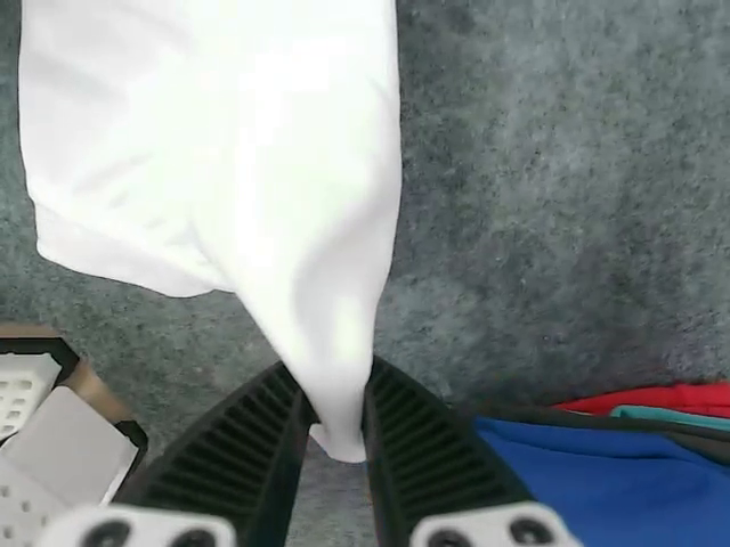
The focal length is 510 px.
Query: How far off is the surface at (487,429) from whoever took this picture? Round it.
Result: Close to 21 cm.
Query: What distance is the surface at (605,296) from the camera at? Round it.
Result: Approximately 25 cm.
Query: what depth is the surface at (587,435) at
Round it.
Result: Depth: 22 cm.
